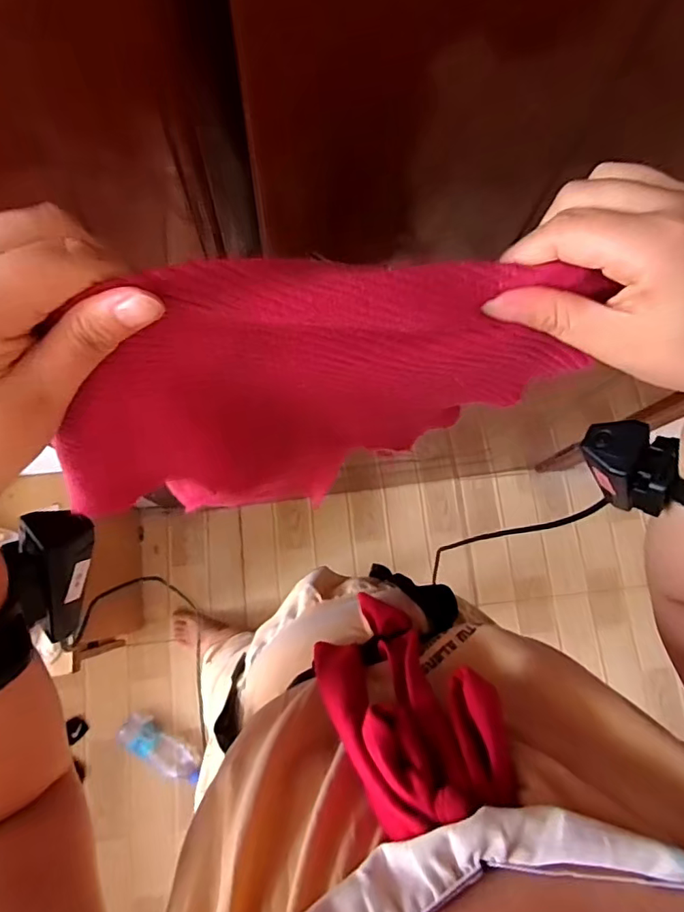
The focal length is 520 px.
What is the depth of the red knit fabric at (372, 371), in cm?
26.4
